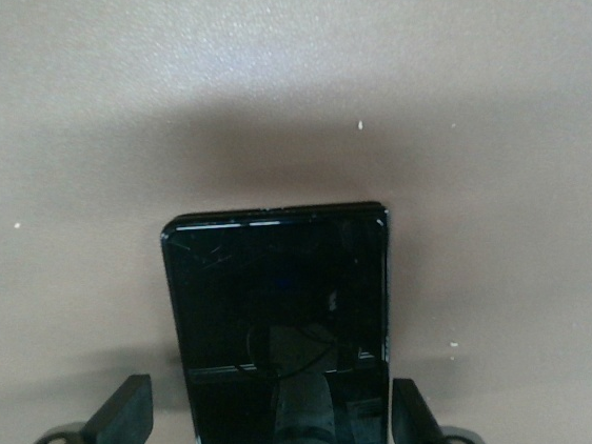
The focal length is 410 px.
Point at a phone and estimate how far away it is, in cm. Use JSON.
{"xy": [280, 290], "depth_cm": 13.0}
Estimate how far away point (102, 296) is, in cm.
14.1
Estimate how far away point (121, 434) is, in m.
0.124
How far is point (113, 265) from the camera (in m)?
0.138
